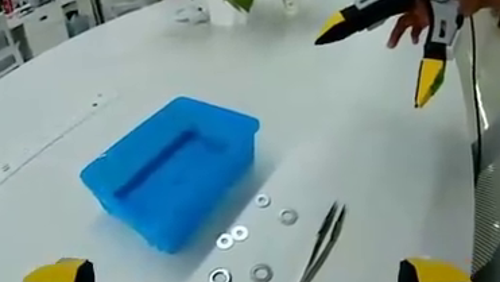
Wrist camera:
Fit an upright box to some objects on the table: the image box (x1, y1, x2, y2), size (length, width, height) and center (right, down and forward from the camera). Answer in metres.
blue plastic bin: [81, 97, 259, 254], [0.172, 0.129, 0.051], [-0.081, 0.027, 0.295] m

